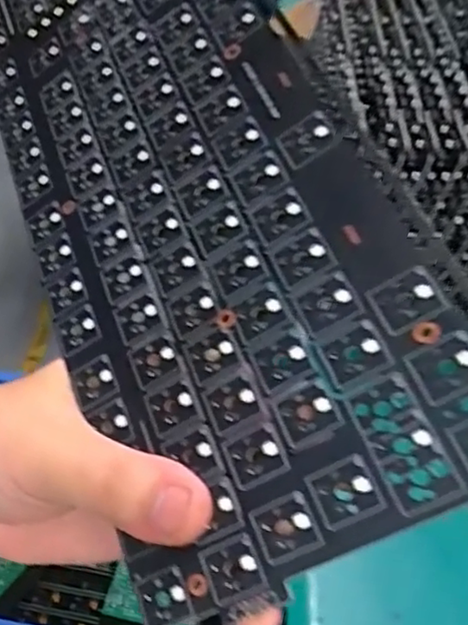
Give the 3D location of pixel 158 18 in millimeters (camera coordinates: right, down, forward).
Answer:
(-34, -120, 304)

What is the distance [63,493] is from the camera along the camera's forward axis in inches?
7.80

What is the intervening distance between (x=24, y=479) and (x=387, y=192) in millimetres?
288

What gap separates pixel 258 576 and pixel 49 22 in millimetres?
285

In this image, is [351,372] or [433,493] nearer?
[433,493]

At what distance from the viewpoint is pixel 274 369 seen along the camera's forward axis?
207 mm

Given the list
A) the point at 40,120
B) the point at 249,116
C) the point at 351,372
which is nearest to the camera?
the point at 351,372

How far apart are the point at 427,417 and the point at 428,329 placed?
0.083 ft

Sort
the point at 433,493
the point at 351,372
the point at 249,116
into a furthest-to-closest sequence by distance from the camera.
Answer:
the point at 249,116, the point at 351,372, the point at 433,493

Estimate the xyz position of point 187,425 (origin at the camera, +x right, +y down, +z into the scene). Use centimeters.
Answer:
(-1.5, 3.7, 21.0)

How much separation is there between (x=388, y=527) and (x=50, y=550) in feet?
0.435

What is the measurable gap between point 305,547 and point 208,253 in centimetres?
10.5

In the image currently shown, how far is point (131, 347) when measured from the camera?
231 mm

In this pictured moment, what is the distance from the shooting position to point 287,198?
9.08 inches

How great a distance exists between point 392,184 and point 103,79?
184 mm

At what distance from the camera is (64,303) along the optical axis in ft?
0.825

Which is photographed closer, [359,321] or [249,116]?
[359,321]

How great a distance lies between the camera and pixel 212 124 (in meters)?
0.261

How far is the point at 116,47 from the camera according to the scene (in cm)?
30.7

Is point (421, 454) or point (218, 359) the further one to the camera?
point (218, 359)

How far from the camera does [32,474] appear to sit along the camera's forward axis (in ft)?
0.659

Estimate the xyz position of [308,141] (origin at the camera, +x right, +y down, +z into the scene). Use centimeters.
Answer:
(2.3, -5.4, 24.1)

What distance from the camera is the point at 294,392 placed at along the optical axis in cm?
20.1
